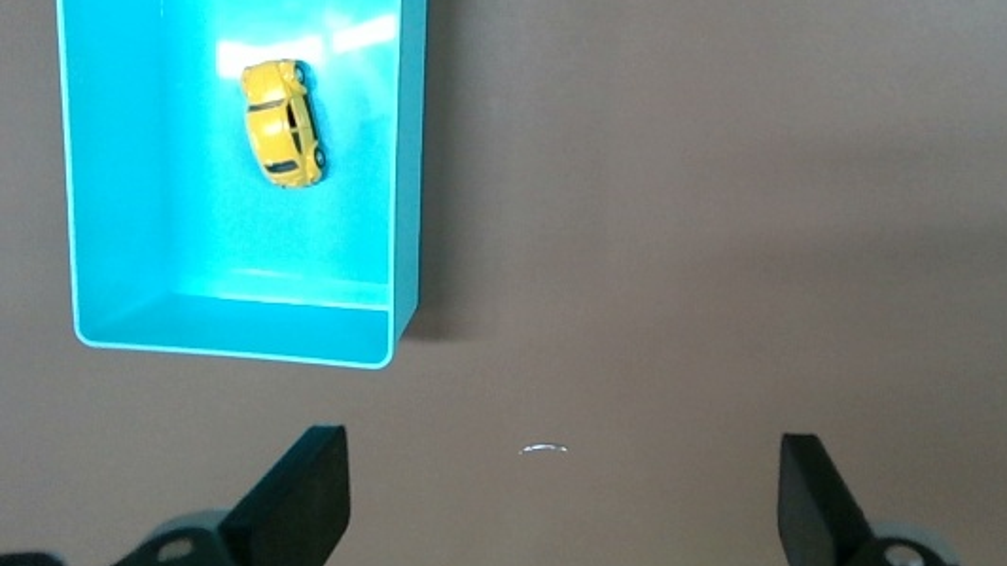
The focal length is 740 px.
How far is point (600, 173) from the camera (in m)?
0.62
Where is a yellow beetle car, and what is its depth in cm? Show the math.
Pixel: (279, 122)
Endpoints: (266, 63), (296, 187)
Size in pixels = sqrt((296 - 266)^2 + (187 - 63)^2) = 128 px
Real size ≈ 10.1 cm
Depth = focal length * real size / size in pixels = 740 * 10.1 / 128 = 58.4 cm
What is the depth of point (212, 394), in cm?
65.7
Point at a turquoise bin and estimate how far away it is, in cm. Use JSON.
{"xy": [199, 256], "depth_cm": 63.6}
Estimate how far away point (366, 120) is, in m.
0.61
